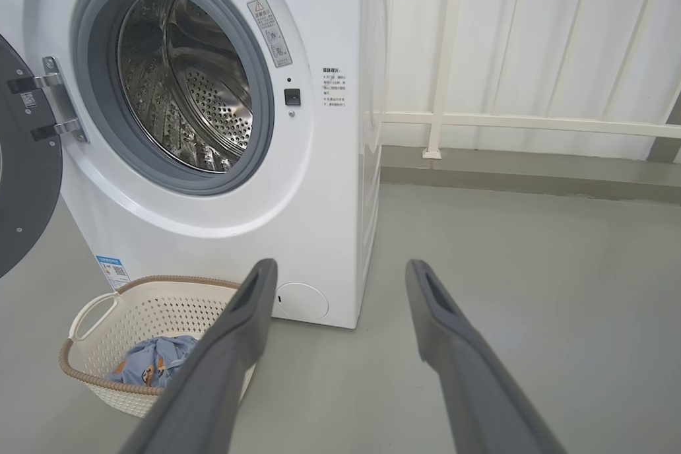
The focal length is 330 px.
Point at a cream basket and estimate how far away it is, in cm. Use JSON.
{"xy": [140, 311], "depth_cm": 62.4}
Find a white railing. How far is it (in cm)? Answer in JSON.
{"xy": [569, 123], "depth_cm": 106.7}
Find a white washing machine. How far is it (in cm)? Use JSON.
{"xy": [331, 230], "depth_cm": 52.0}
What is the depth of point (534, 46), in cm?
104.2
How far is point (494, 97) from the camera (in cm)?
113.2
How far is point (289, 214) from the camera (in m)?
0.524
